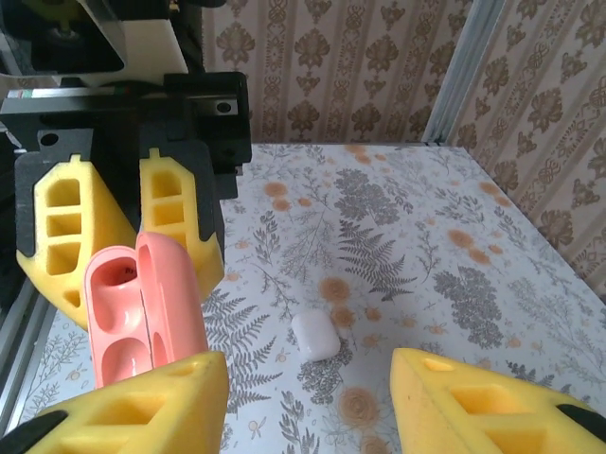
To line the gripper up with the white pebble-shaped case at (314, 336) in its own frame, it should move 10 mm right and 205 mm down.
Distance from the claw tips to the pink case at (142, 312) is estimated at 63 mm.
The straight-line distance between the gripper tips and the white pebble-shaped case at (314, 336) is 317 mm.
